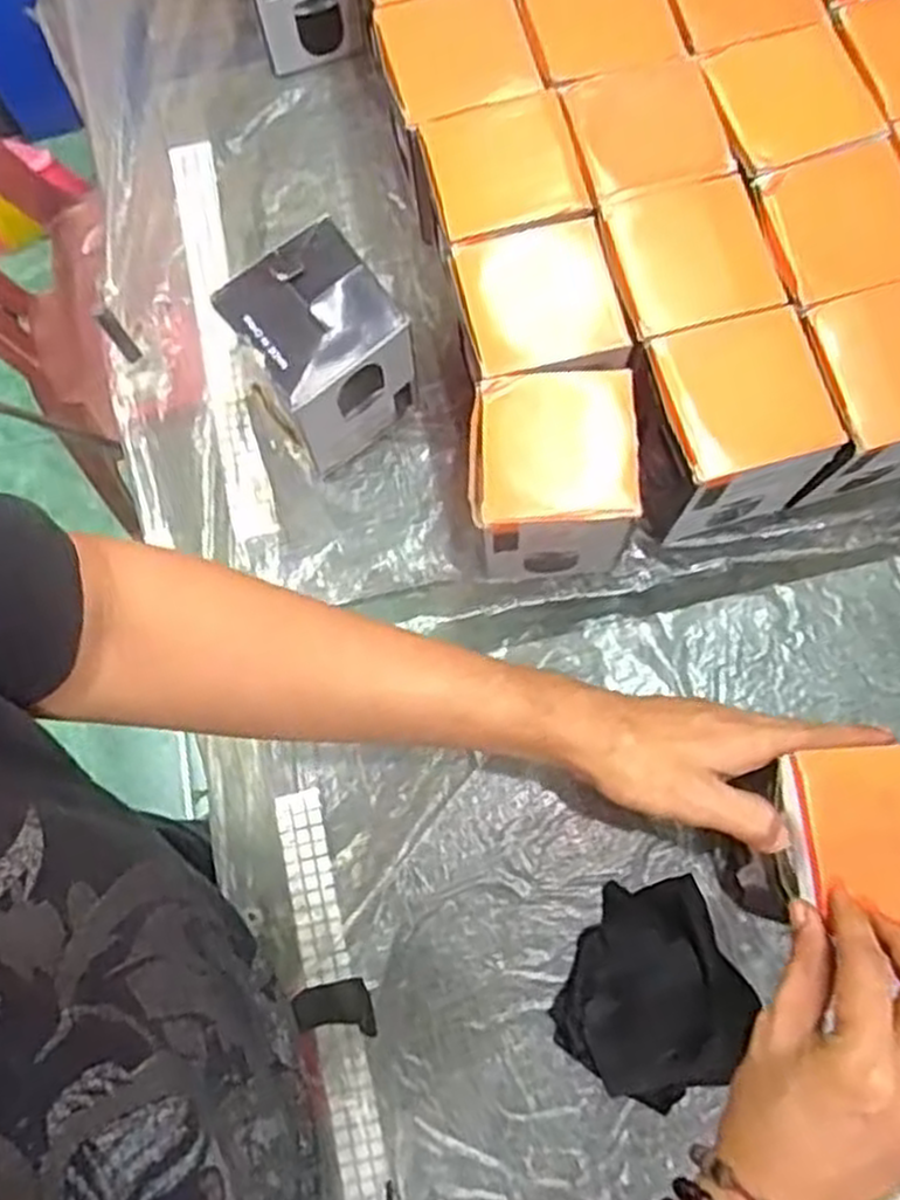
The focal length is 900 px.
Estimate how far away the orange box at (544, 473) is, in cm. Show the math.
Endpoints: (554, 371), (554, 576)
Real span ≈ 12.8 cm
Apparent span = 576 − 371 = 205 px
Distance from the camera = focal length × real span ÷ apparent span = 900 × 12.8 ÷ 205 = 56.2 cm
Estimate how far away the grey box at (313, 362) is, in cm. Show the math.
Endpoints: (265, 255), (385, 433)
Real span ≈ 13.9 cm
Apparent span = √((385 − 265)² + (433 − 255)²) = 215 px
Distance from the camera = focal length × real span ÷ apparent span = 900 × 13.9 ÷ 215 = 58.2 cm
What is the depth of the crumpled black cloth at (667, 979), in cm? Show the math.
Endpoints: (662, 879), (662, 1114)
Real span ≈ 13.8 cm
Apparent span = 1114 − 879 = 235 px
Distance from the camera = focal length × real span ÷ apparent span = 900 × 13.8 ÷ 235 = 52.9 cm
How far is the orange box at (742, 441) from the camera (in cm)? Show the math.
Endpoints: (640, 490), (845, 430)
Real span ≈ 13.4 cm
Apparent span = √((845 − 640)² + (490 − 430)²) = 214 px
Distance from the camera = focal length × real span ÷ apparent span = 900 × 13.4 ÷ 214 = 56.4 cm
